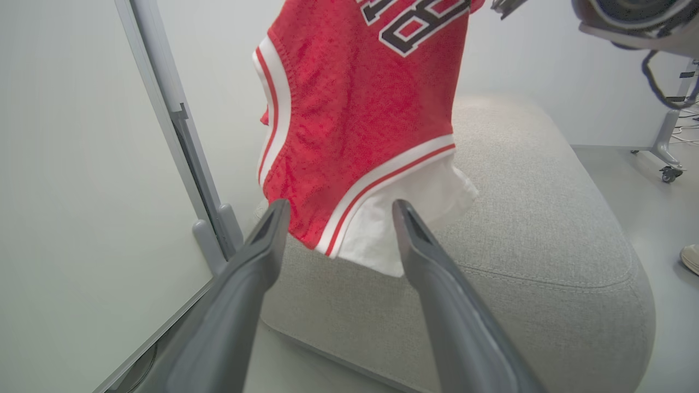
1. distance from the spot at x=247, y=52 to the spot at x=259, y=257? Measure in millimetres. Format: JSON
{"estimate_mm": 771}
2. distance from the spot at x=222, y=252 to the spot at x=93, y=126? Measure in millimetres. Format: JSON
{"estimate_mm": 409}
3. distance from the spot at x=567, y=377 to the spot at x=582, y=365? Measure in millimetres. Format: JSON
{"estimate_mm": 21}
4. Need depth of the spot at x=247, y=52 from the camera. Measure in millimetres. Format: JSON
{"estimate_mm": 702}
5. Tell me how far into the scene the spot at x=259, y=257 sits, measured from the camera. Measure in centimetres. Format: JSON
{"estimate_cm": 7.7}
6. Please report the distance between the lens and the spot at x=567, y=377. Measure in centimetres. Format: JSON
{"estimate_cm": 25.7}
